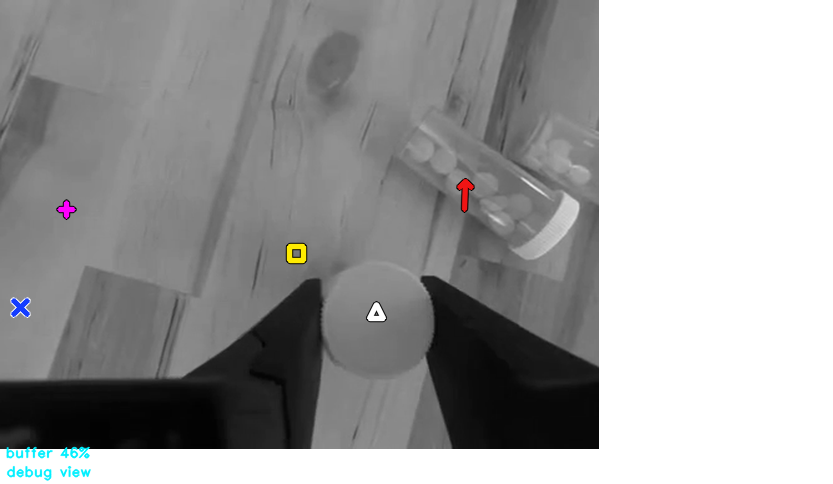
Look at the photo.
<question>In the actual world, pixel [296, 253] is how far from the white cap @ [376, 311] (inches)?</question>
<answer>2.6in</answer>
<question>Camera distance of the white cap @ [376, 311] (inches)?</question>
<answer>3.5in</answer>
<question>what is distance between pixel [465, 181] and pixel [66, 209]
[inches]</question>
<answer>5.8in</answer>
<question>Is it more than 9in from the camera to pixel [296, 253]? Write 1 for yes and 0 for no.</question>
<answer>0</answer>
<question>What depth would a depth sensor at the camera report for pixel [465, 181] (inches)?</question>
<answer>5.8in</answer>
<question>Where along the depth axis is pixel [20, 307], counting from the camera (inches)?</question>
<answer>6.1in</answer>
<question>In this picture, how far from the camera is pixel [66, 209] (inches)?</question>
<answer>6.2in</answer>
